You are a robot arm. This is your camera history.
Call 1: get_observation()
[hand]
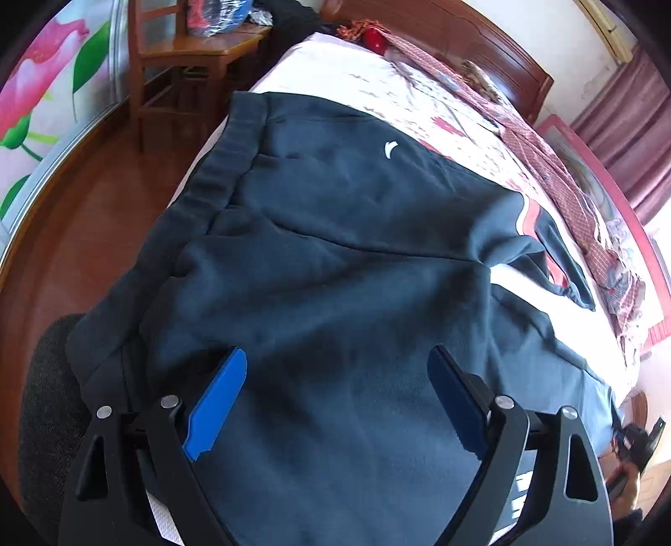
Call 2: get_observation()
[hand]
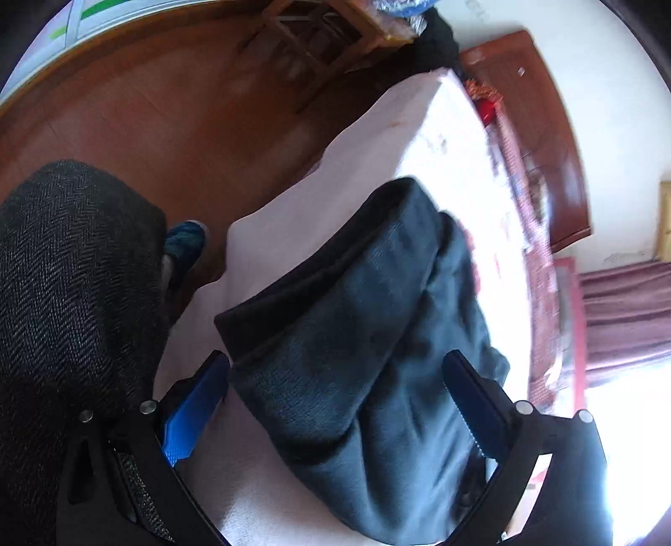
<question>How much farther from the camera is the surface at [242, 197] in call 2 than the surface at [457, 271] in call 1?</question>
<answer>53.8 cm.</answer>
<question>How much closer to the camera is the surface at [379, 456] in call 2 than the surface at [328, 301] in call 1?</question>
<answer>5.0 cm.</answer>
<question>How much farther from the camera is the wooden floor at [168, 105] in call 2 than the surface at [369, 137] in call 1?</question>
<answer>29.9 cm.</answer>
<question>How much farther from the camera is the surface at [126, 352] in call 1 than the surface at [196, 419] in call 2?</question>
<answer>2.5 cm.</answer>
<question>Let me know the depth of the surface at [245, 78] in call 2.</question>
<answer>Roughly 75.2 cm.</answer>
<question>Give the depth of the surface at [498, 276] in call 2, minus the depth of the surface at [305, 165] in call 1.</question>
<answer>23.1 cm.</answer>
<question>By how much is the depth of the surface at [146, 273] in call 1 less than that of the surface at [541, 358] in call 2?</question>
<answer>68.6 cm.</answer>
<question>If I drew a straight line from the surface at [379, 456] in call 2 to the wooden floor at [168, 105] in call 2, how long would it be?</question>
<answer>Roughly 97.7 cm.</answer>
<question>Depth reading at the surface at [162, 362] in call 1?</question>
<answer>Roughly 9.5 cm.</answer>
